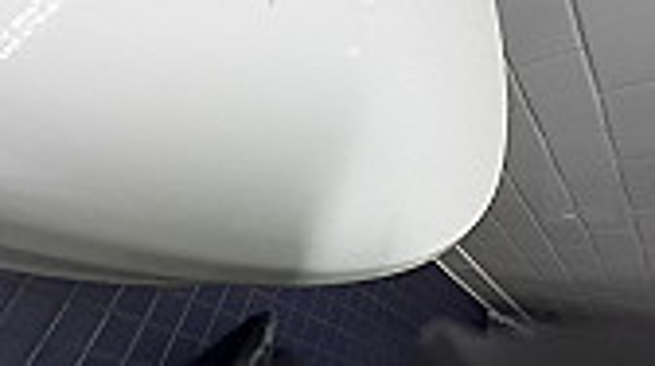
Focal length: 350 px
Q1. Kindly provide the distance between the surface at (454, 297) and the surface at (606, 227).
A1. 0.613 m

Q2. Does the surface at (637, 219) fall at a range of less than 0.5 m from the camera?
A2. no

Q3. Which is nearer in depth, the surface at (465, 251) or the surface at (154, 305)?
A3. the surface at (154, 305)

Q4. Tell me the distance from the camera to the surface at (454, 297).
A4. 1.240 m

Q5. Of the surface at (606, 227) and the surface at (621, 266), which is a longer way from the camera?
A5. the surface at (621, 266)

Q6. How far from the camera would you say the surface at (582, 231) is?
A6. 0.761 m

